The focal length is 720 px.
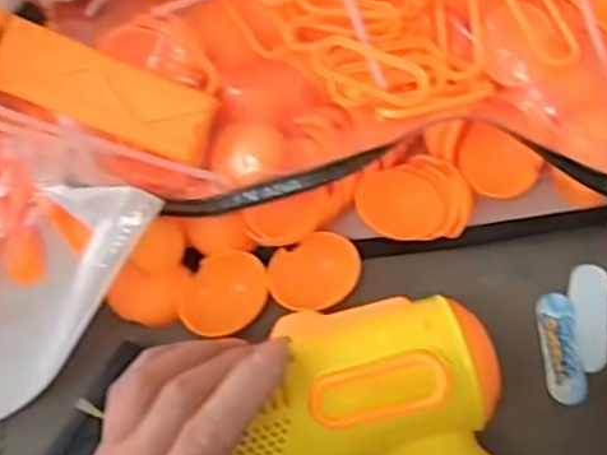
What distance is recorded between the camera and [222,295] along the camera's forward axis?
0.34 metres

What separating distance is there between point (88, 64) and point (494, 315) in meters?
0.22

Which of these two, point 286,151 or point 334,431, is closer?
point 334,431

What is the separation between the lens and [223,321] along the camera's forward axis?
33.7 centimetres

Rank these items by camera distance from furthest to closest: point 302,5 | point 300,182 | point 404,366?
point 302,5 > point 300,182 > point 404,366

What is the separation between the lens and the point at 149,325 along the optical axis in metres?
0.34

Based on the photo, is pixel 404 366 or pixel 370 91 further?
pixel 370 91

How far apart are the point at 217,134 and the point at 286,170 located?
42 mm

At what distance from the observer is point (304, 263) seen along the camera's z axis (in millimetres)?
344

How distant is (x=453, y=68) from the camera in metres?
0.34

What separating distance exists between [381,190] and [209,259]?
0.293ft

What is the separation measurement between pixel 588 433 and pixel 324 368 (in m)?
0.14

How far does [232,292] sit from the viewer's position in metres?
0.34

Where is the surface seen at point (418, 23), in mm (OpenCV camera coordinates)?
(57, -98, 347)

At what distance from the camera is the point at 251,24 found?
1.196 feet

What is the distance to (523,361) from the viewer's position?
1.095 ft

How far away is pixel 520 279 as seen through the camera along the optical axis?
34.9 cm

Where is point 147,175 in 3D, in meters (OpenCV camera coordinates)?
(-0.071, -0.024, 0.340)

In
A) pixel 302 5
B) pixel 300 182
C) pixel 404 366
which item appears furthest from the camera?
pixel 302 5

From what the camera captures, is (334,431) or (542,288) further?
(542,288)

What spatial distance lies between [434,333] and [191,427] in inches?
3.92

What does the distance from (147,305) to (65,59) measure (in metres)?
0.12

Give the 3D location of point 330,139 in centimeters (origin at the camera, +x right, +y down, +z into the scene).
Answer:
(1.4, -4.0, 33.3)
